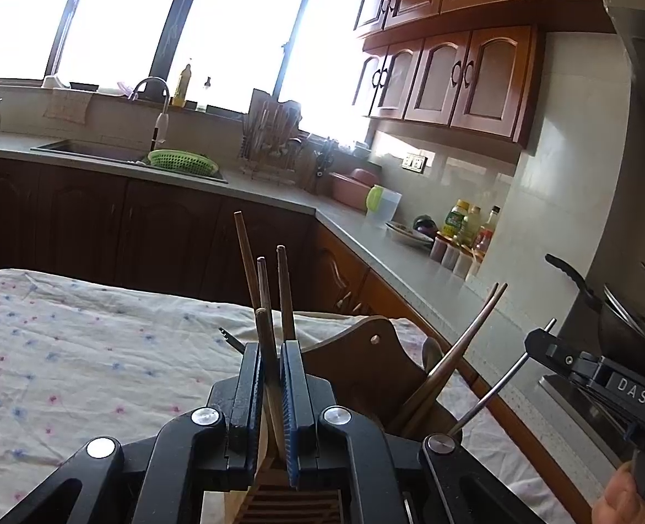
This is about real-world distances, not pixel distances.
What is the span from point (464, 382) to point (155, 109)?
1.62 meters

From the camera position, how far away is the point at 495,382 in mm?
504

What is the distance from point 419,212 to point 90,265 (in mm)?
1445

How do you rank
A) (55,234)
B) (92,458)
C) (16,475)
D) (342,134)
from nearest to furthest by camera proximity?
(92,458) < (16,475) < (55,234) < (342,134)

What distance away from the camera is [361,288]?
951 mm

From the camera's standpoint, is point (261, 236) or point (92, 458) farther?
point (261, 236)

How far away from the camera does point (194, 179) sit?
1113 millimetres

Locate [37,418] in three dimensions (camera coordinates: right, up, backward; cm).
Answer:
(-24.7, -14.3, -19.9)

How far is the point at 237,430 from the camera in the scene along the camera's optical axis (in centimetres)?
7.2

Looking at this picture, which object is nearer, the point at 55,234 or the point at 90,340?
the point at 90,340

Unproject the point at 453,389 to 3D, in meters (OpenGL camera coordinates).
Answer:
(0.227, -0.209, -0.516)

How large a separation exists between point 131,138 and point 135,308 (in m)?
1.33

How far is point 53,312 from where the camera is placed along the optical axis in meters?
0.33

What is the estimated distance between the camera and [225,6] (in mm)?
1445

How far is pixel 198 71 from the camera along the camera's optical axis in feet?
4.86

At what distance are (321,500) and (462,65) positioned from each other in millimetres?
1289

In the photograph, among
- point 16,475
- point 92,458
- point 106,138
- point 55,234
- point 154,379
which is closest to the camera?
point 92,458

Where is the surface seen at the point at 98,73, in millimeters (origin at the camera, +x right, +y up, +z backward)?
(-1159, 1042, -1332)

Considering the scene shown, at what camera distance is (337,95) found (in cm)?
186.2

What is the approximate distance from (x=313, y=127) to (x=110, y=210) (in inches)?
49.48

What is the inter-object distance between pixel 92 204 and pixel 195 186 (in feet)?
1.26

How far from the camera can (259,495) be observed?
0.17 m

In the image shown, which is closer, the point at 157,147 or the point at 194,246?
the point at 194,246
